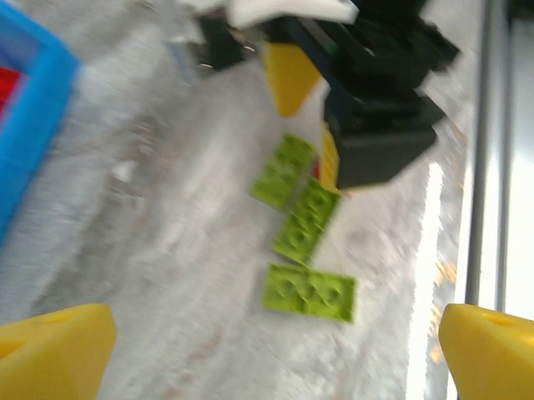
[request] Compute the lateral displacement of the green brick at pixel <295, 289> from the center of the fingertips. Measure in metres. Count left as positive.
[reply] -0.015
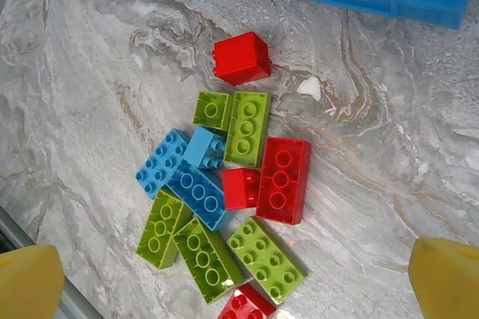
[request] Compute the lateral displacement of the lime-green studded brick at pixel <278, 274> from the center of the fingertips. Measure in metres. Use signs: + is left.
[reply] -0.035
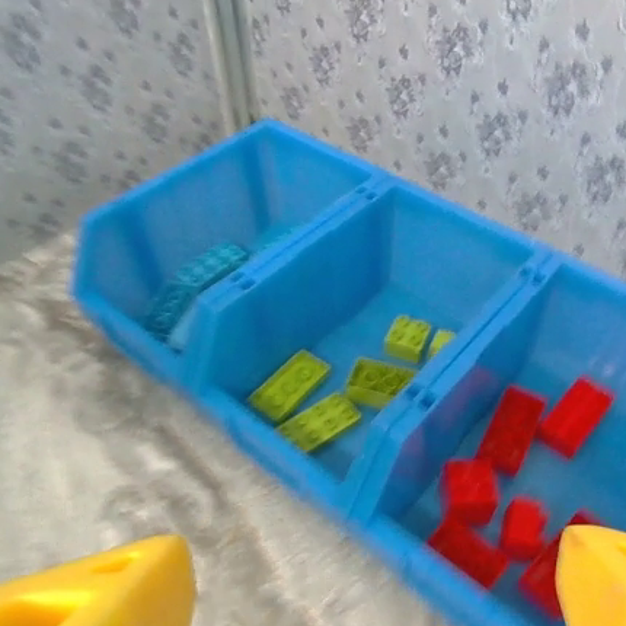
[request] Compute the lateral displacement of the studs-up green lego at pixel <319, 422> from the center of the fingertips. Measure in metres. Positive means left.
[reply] 0.038
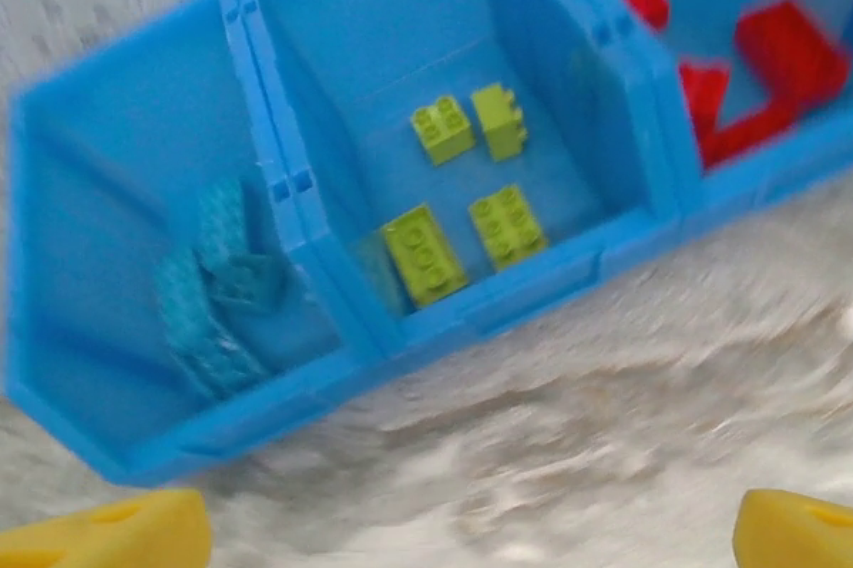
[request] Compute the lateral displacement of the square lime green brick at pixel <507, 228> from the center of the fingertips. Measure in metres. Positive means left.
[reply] -0.022
